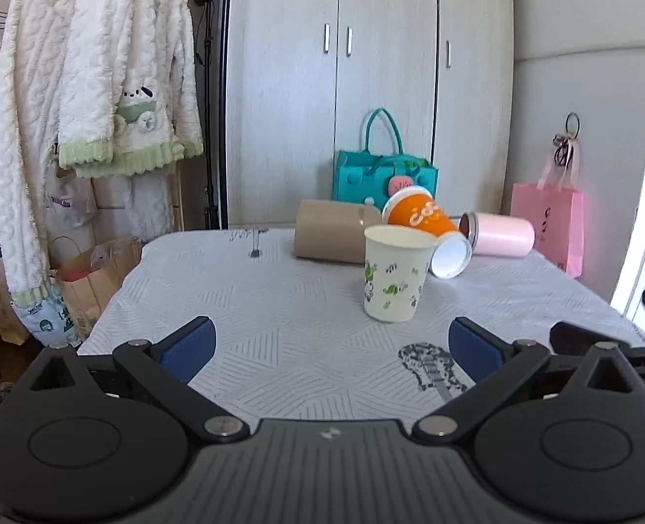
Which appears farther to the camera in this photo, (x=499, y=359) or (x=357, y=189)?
(x=357, y=189)

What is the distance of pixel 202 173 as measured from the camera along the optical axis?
1361mm

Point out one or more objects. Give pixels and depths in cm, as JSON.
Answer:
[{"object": "brown cup", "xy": [331, 236], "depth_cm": 44.6}]

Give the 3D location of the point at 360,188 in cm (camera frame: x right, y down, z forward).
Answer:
(10.6, -20.5, 100.0)

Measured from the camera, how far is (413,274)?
329 mm

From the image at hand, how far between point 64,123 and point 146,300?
0.498 metres

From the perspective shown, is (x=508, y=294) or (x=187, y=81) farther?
(x=187, y=81)

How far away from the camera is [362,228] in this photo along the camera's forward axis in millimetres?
441

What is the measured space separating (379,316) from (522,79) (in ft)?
4.296

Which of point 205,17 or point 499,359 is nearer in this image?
point 499,359

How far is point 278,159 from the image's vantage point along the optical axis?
1.117 meters

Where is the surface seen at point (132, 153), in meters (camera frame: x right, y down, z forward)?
(-0.427, -0.234, 0.709)

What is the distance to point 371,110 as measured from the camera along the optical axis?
1.109m

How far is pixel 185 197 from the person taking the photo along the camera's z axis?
129.9 centimetres

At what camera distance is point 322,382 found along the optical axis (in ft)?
0.884

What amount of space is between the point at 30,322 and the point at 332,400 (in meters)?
1.174

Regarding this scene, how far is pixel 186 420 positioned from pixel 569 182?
3.950ft

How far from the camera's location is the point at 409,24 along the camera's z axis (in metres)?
1.006
